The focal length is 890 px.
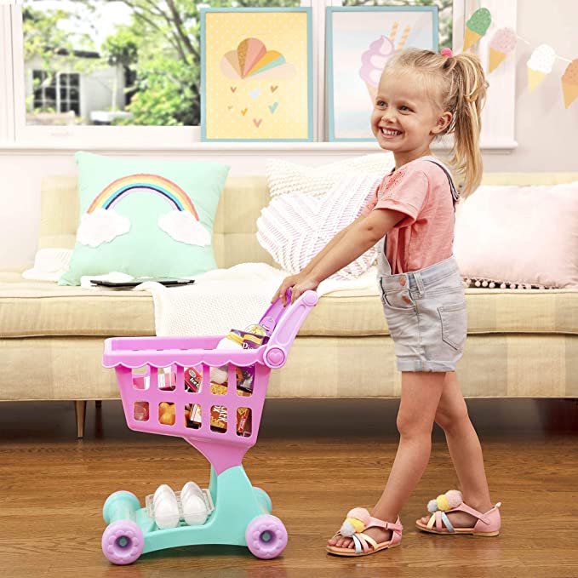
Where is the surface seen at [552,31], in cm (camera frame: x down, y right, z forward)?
(-100, 103, 344)

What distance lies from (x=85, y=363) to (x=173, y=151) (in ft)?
4.24

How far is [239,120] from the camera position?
344cm

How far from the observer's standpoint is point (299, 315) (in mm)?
1563

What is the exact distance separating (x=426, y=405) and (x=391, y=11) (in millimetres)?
2235

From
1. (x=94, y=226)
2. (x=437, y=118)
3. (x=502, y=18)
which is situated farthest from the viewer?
(x=502, y=18)

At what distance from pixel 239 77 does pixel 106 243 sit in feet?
3.29

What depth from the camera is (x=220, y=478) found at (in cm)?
160

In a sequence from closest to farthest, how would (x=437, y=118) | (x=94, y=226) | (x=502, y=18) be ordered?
1. (x=437, y=118)
2. (x=94, y=226)
3. (x=502, y=18)

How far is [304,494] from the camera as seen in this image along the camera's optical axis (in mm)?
1966

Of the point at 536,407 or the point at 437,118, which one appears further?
the point at 536,407

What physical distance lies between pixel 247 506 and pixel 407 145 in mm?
715

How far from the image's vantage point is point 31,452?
2354mm

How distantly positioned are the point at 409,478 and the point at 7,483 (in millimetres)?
985

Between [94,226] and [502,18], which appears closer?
[94,226]

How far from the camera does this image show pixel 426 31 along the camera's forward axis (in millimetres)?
3463

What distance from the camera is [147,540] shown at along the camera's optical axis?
1.59m

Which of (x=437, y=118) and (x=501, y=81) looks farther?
(x=501, y=81)

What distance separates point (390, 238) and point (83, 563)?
31.8 inches

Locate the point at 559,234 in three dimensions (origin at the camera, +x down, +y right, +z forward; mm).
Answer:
(-160, 796, 2604)

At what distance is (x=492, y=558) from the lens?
1594 mm

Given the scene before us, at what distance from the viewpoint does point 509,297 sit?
241 centimetres

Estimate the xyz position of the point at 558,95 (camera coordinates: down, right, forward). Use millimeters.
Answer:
(-757, 1057, 3469)
